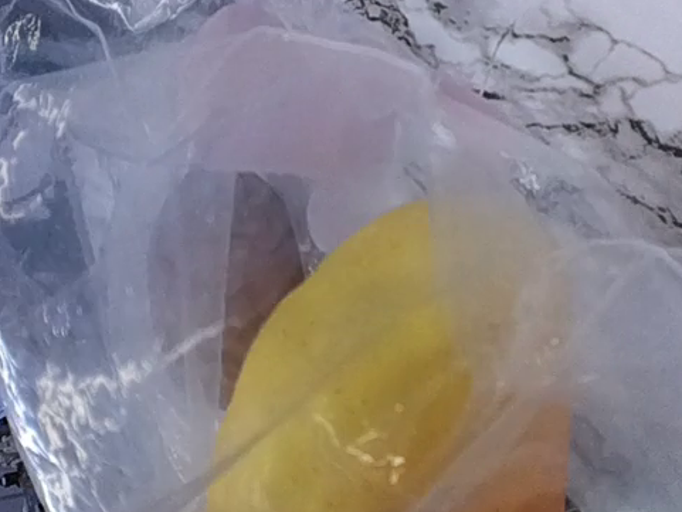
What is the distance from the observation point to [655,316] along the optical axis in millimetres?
92

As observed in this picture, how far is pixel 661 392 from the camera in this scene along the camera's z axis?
9.1 centimetres

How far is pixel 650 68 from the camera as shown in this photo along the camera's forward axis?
0.292ft

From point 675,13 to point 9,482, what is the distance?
13.056 feet

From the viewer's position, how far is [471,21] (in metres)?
0.12

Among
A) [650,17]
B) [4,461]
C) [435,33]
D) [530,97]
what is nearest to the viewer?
[650,17]

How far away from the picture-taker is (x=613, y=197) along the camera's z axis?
9.9 centimetres

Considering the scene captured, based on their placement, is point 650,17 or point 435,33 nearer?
point 650,17

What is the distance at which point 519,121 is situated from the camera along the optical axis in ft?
0.38

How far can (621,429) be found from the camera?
98 millimetres

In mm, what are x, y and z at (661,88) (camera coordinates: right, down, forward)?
(70, -37, 87)

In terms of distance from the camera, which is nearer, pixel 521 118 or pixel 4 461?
pixel 521 118

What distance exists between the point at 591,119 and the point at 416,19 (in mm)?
66

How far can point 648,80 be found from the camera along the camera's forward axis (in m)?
0.09

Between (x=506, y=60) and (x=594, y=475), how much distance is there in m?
0.11

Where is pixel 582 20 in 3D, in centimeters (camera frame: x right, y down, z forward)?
(5.8, -5.8, 10.0)

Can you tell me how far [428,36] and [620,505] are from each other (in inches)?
5.54

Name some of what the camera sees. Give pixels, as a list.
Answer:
- lemon (355, 386)
